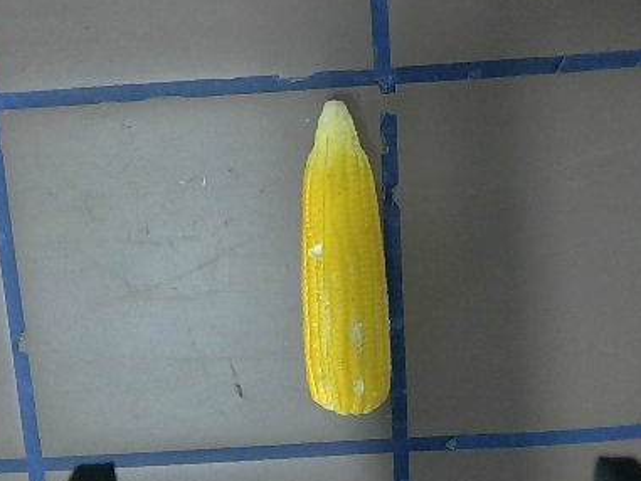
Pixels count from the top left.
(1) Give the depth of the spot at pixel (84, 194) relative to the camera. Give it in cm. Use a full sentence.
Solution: The distance between the lens and the spot at pixel (84, 194) is 47.1 centimetres.
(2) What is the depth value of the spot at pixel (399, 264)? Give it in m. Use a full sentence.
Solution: Seen from the camera, the spot at pixel (399, 264) lies at a depth of 0.488 metres.
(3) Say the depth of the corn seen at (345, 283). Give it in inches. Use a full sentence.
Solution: The range from the camera to the corn seen at (345, 283) is 17.3 inches.
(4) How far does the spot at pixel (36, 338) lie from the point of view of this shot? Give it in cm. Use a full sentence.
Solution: The camera sees the spot at pixel (36, 338) at a depth of 49.3 centimetres.
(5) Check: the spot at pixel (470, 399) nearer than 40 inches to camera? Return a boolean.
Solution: true
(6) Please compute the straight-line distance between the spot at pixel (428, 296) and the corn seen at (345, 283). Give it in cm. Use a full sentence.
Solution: The distance of the spot at pixel (428, 296) from the corn seen at (345, 283) is about 7.7 centimetres.
